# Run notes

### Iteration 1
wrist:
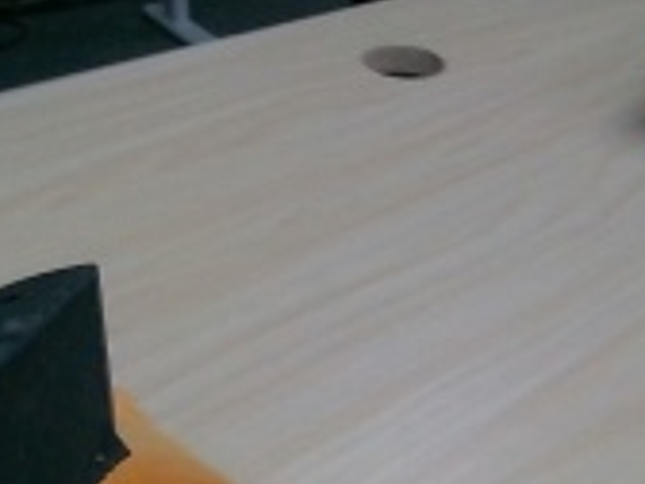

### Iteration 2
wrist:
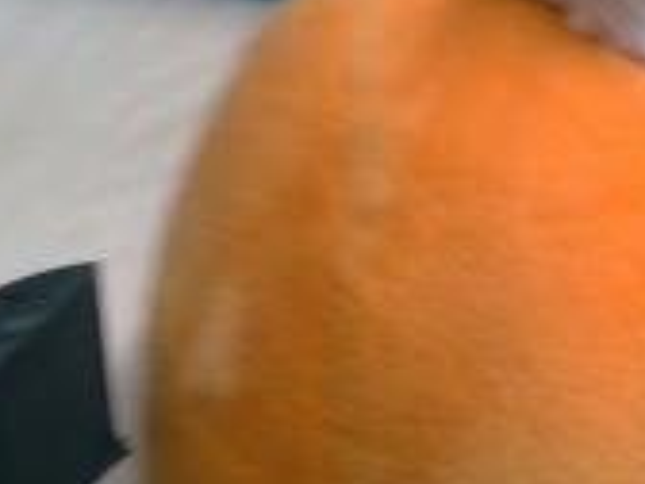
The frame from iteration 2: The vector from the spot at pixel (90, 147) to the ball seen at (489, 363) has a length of 197 millimeters.

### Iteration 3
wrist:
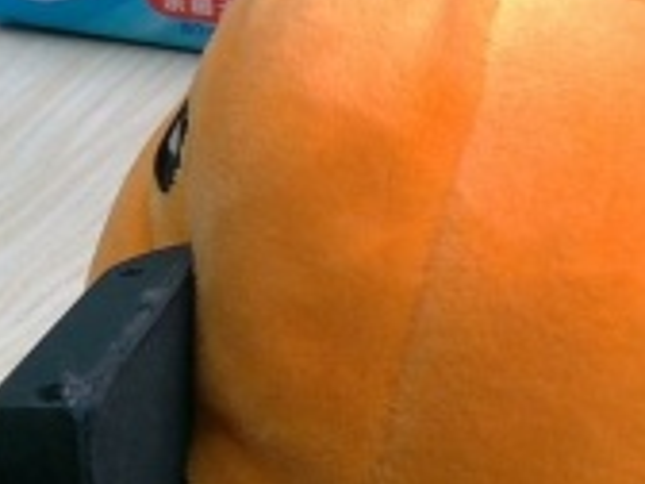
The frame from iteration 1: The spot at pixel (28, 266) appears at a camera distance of 336 millimeters.

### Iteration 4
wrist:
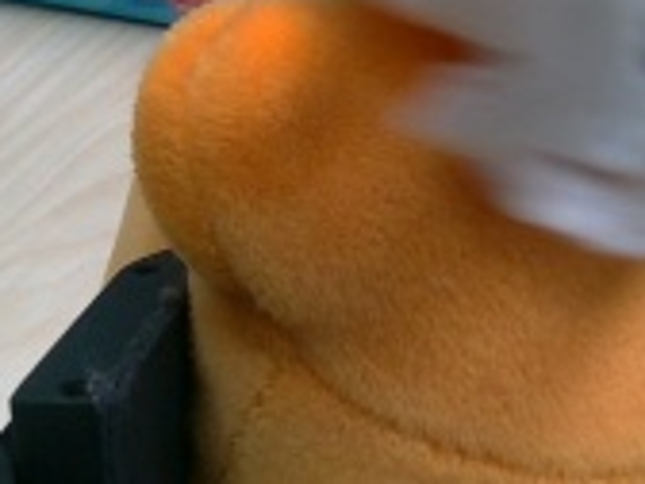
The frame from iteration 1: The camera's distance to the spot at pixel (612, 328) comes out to 311 millimeters.
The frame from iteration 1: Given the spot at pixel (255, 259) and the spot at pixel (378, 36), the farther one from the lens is the spot at pixel (378, 36).
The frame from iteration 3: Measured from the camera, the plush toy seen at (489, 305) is 68 millimeters away.
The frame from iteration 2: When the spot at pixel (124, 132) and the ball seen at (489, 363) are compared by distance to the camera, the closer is the ball seen at (489, 363).
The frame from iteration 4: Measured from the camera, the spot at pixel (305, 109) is 69 millimeters away.
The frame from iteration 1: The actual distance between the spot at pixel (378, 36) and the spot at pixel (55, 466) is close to 477 millimeters.
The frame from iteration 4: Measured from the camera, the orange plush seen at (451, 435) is 69 millimeters away.
